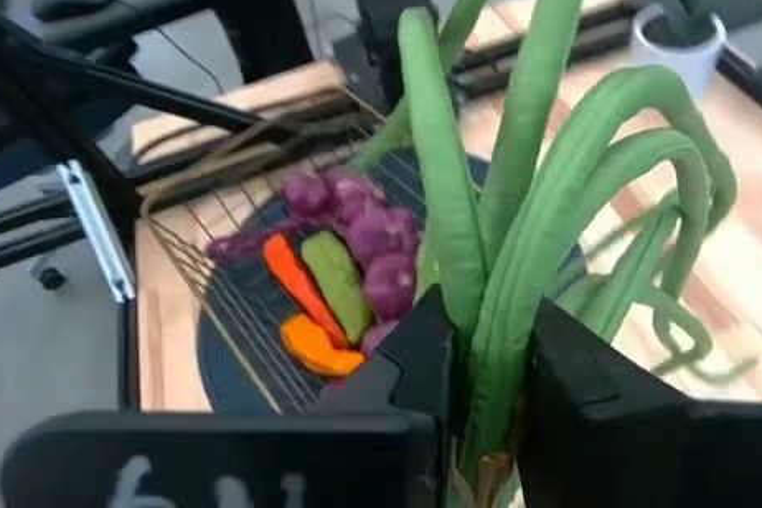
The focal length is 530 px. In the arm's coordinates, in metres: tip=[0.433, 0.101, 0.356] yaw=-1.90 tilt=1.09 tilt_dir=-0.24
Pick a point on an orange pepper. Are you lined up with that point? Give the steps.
Orange pepper: at (297, 294)
Going straight down, the gripper lands at: (470, 303)
Error right in the picture ≈ -0.180 m
Error up in the picture ≈ 0.217 m
Picture right, in the arm's axes = (cos(yaw), sin(yaw)) = (cos(-1.90), sin(-1.90)) = (-0.323, -0.946)
Picture up, in the arm's axes = (-sin(yaw), cos(yaw)) = (0.946, -0.323)
Move = error right × picture right + error up × picture up = -0.180 × (-0.323, -0.946) + 0.217 × (0.946, -0.323) = (0.263, 0.100) m
Target = tip + move = (0.433, 0.101) + (0.263, 0.100) = (0.696, 0.201) m
Length of the move = √(0.263² + 0.100²) = 0.281 m
Lined up (within 0.02 m)? 0.281 ≥ 0.02, so no
